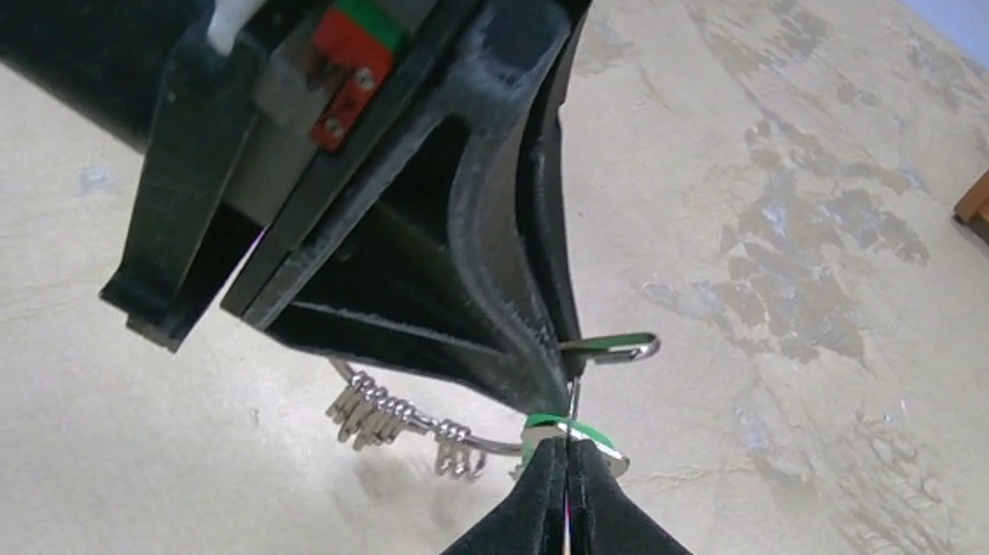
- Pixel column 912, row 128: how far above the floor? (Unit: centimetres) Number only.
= 0.0
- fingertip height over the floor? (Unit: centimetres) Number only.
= 13.4
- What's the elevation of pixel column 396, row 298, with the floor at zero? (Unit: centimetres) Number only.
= 14.6
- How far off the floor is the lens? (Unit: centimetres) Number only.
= 27.2
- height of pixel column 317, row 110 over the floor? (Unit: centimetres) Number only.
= 21.4
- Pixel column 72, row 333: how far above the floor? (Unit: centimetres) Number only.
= 0.0
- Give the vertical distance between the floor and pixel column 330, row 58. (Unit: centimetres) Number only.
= 22.0
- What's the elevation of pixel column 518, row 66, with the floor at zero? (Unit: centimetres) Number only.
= 21.9
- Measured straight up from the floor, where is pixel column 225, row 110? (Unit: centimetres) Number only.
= 21.1
